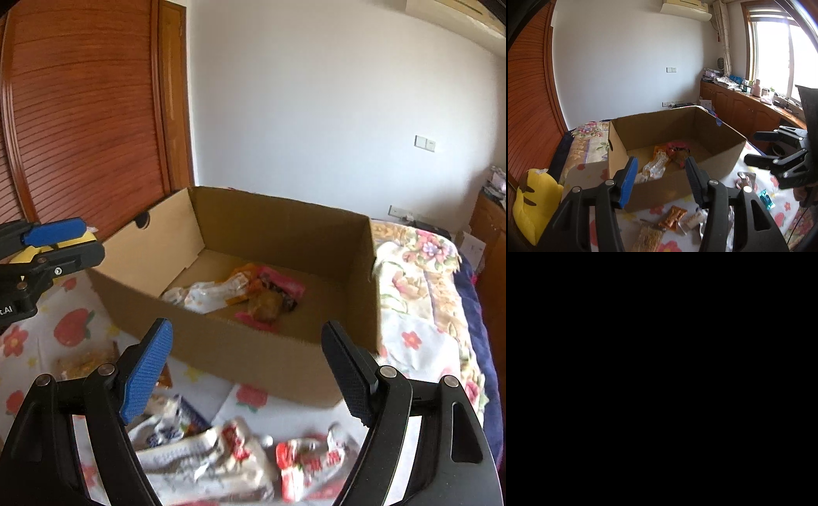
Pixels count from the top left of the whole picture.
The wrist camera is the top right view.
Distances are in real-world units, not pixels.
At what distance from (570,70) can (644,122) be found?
1.80 m

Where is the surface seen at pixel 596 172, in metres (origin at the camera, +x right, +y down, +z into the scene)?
(-0.196, 0.131, 0.300)

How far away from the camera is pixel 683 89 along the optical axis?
1990 millimetres

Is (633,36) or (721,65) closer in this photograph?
(633,36)

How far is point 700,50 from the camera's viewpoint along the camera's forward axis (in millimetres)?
1700

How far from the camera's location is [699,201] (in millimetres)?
66

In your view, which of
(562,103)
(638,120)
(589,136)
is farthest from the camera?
(562,103)

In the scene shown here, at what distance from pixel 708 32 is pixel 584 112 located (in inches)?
102.41

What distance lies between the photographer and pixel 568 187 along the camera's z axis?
0.762 ft

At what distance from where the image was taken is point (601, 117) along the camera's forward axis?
5.845 ft

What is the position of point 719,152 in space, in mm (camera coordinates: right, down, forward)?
(176, 72, 328)

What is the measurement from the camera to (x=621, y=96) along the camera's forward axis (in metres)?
1.73

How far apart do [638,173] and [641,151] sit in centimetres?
9.5

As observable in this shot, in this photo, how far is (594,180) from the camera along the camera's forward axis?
27.4 centimetres

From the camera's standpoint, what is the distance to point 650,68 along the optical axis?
165.0cm

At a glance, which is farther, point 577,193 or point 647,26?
point 647,26

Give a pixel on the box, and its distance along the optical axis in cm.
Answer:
(721,163), 21.6 cm

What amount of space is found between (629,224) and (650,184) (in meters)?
0.13
